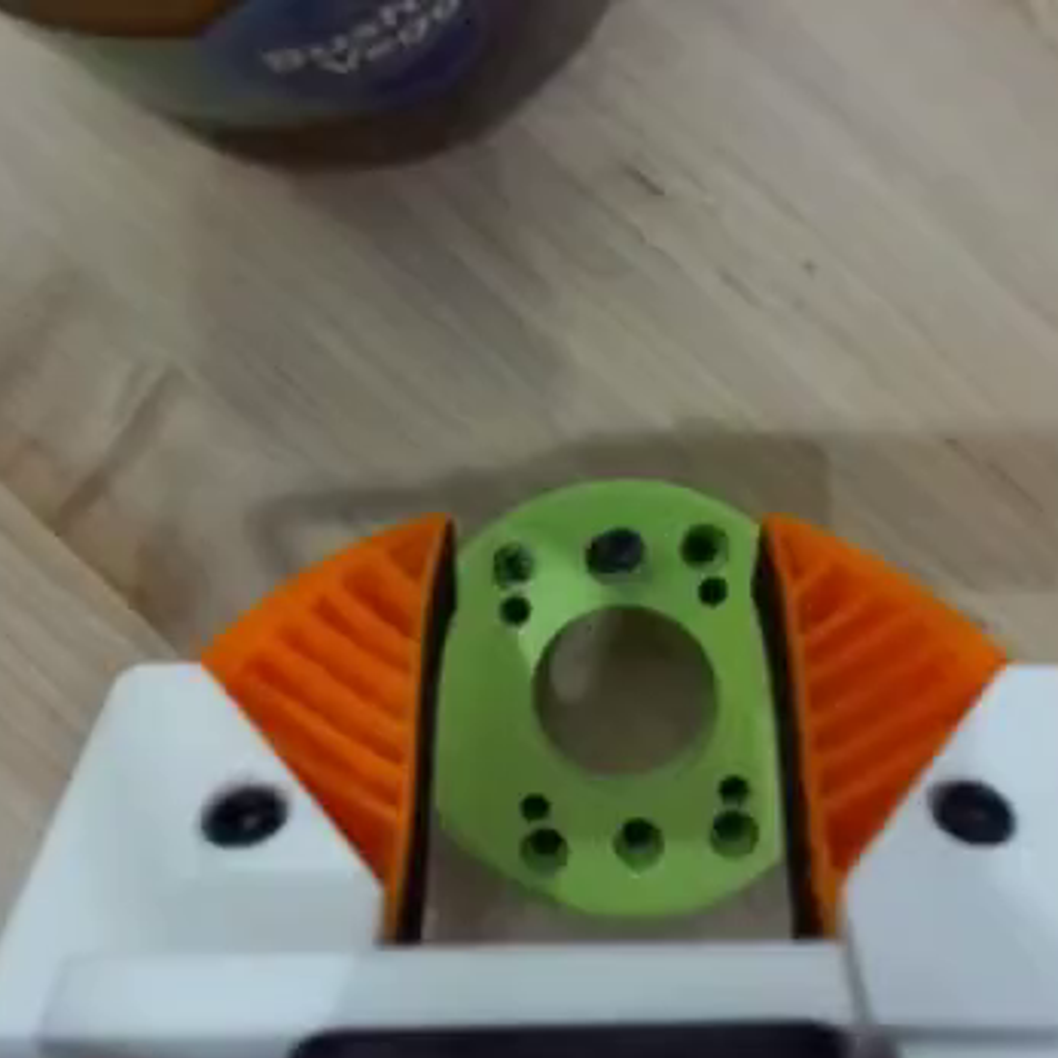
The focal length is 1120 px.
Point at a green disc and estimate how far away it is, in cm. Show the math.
Pixel: (638, 843)
Edge pixels: (608, 483), (608, 913)
Apparent span = 913 - 483 = 430 px
True span ~ 8.5 cm
Distance = focal length * true span / apparent span = 1120 * 8.5 / 430 = 22.1 cm
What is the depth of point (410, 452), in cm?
24.5
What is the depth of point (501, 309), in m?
0.244
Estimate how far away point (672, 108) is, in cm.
24.4
